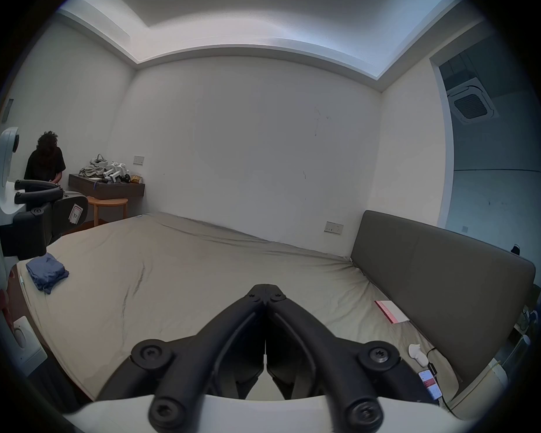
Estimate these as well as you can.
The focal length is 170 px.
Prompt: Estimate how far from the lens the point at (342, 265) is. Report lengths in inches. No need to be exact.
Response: Roughly 50 in from the viewpoint.

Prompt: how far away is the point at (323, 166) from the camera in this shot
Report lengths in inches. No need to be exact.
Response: It's roughly 55 in from the lens.

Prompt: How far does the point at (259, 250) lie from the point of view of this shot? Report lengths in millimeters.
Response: That's 1208 mm.

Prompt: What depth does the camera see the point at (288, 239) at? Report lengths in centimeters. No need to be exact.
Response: Close to 151 cm.

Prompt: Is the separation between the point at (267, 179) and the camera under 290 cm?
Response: yes

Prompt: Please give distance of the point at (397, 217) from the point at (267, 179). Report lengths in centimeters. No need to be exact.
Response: Somewhere around 110 cm.

